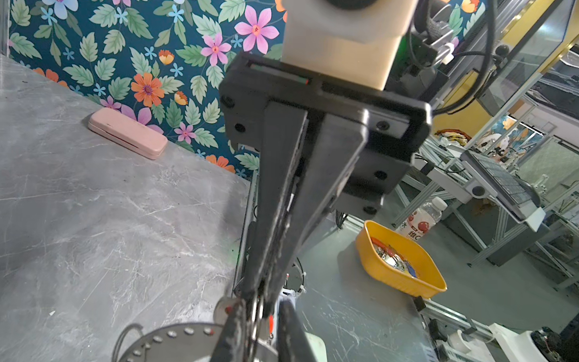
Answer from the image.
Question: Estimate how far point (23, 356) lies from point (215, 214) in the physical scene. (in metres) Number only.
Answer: 0.357

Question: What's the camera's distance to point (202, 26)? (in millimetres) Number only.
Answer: 608

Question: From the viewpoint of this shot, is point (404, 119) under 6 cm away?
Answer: No.

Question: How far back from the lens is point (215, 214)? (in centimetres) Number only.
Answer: 59.6

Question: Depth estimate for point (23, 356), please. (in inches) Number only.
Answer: 11.1

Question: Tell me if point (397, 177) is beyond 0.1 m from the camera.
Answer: Yes.

